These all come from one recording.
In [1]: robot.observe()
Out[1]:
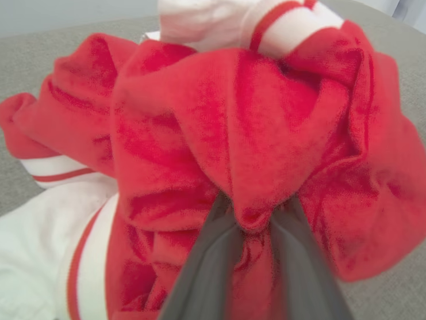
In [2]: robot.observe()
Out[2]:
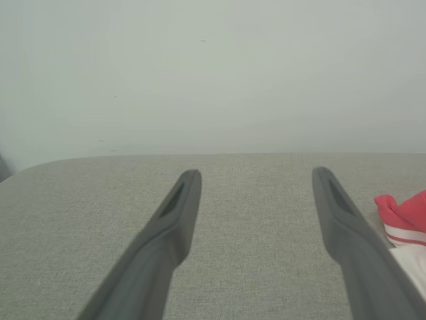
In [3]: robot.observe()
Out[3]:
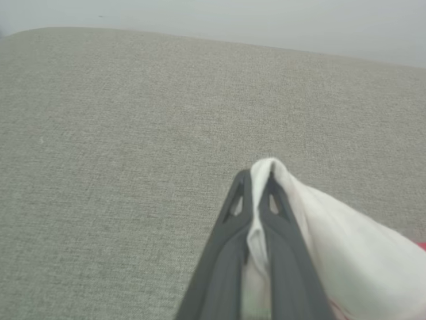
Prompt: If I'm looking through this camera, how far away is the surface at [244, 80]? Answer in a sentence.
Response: The surface at [244, 80] is at a depth of 32.3 centimetres.

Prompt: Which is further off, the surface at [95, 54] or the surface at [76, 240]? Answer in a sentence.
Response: In this photo, of the surface at [95, 54] and the surface at [76, 240], the more distant one is the surface at [95, 54].

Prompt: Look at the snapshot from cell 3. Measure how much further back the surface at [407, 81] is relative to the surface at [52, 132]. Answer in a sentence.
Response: Along the optical axis, the surface at [407, 81] is offset behind the surface at [52, 132] by 6.9 centimetres.

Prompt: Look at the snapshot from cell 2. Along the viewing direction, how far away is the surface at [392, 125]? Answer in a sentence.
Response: The camera sees the surface at [392, 125] at a depth of 60.6 centimetres.

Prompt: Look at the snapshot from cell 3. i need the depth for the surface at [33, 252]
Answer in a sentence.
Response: Looking through the camera, the surface at [33, 252] is about 19.4 centimetres away.

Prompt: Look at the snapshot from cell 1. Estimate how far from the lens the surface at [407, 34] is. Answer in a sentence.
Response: The picture puts the surface at [407, 34] at a depth of 37.6 centimetres.

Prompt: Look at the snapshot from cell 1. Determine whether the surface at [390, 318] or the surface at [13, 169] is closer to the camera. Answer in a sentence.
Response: Looking at the surface at [390, 318] and the surface at [13, 169], the camera sits closer to the surface at [390, 318].

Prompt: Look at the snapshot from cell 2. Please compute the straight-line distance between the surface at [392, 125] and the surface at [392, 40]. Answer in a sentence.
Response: The surface at [392, 125] and the surface at [392, 40] sit about 20.0 centimetres from each other.

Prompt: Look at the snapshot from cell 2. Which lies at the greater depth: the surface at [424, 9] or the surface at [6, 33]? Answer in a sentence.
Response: Between the surface at [424, 9] and the surface at [6, 33], the greater distance from the camera belongs to the surface at [6, 33].

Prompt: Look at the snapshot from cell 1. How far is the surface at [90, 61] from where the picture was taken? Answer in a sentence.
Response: In camera coordinates, the surface at [90, 61] has a depth of 13.2 centimetres.

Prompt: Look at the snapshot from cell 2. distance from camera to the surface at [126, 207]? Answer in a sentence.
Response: The surface at [126, 207] appears at a camera distance of 37.5 centimetres.

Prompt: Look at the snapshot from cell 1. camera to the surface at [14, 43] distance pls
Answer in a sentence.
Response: The z-distance from the camera to the surface at [14, 43] is 26.7 centimetres.

